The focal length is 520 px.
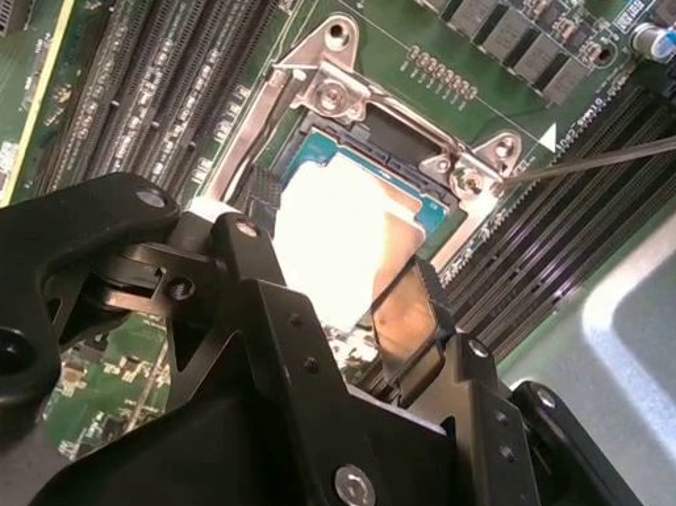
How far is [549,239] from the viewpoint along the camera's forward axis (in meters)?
0.164

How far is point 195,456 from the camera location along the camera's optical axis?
6.4 cm

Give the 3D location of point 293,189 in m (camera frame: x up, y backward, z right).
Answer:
(0.017, -0.138, -0.012)

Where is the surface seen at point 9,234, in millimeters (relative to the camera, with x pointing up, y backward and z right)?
(3, -74, -48)

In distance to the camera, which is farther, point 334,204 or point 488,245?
point 488,245

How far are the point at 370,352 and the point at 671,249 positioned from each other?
10.1 centimetres

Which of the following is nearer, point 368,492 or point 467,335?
point 368,492

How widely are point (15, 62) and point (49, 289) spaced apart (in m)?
0.076

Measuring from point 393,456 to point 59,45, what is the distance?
9.4 centimetres

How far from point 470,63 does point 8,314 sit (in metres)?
0.117

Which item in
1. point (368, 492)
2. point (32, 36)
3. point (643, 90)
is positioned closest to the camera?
point (368, 492)

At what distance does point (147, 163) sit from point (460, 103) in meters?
0.084

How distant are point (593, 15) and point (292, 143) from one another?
3.17 inches

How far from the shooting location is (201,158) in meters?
0.137

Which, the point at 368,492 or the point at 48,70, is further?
the point at 48,70

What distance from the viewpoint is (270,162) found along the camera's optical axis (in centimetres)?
14.0

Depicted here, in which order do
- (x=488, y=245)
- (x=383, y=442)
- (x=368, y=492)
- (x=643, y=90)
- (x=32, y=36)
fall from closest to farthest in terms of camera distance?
(x=368, y=492), (x=383, y=442), (x=32, y=36), (x=643, y=90), (x=488, y=245)

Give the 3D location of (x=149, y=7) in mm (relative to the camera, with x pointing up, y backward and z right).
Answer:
(55, -117, -43)

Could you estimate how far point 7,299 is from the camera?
0.211 ft

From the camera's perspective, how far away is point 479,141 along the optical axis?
0.145m

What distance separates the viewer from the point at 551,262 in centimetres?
16.9

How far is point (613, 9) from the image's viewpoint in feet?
0.429

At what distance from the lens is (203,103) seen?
0.130 metres
